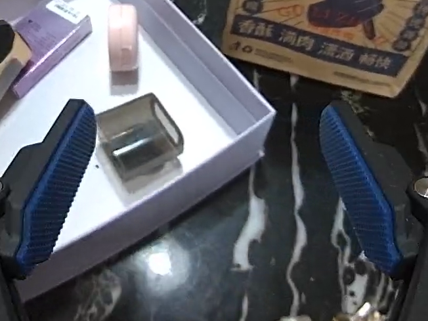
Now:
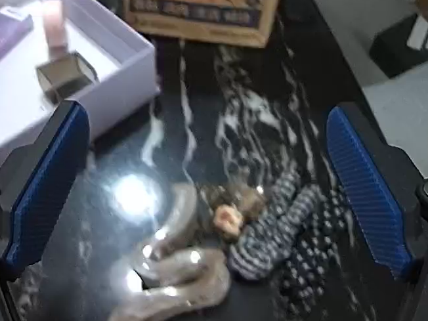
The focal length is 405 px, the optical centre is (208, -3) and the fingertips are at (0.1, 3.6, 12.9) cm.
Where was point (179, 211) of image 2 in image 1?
out of view
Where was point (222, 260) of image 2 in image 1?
out of view
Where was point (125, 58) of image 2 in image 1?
[230, 118]
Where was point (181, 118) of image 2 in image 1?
[290, 199]
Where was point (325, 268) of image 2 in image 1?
out of view
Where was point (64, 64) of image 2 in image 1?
[134, 107]
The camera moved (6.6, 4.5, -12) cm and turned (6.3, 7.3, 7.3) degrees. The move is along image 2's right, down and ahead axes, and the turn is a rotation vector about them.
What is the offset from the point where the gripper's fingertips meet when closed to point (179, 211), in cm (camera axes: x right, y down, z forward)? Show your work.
Match in image 1: out of view, so can't triangulate
Depth by eye: about 24.1 cm
Right of the camera: about -1.9 cm
Down from the camera: about 14.1 cm
Offset = (right, down, depth) - fingertips = (-1.9, 14.1, 24.1) - (0.1, 3.6, 12.9) = (-2.0, 10.5, 11.2) cm
Between the fingers? no
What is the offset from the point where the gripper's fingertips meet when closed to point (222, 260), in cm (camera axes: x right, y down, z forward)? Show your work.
Match in image 1: out of view, so can't triangulate
Depth by eye: about 20.4 cm
Right of the camera: about 0.8 cm
Down from the camera: about 15.7 cm
Offset = (right, down, depth) - fingertips = (0.8, 15.7, 20.4) - (0.1, 3.6, 12.9) = (0.7, 12.1, 7.5) cm
Between the fingers? no
